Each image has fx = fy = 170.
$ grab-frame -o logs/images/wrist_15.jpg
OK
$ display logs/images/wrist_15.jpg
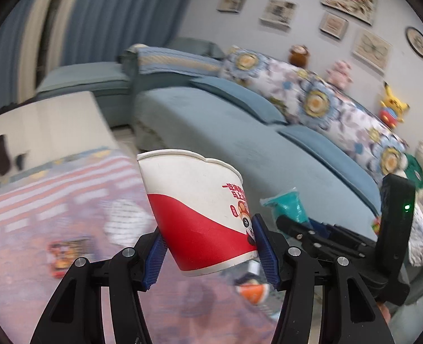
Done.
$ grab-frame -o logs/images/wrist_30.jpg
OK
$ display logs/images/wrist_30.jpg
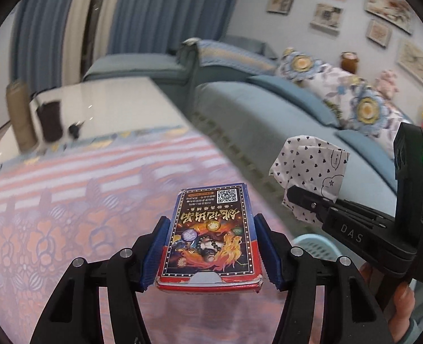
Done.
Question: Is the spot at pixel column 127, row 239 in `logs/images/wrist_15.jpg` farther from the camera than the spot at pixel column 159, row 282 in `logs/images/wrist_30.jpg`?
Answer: yes

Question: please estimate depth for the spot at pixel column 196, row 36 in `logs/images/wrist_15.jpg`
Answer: around 161.4cm

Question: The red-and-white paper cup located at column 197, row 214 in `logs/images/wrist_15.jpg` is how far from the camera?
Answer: around 8.9cm

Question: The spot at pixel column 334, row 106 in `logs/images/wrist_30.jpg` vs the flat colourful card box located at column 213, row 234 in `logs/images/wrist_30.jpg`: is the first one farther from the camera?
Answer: yes

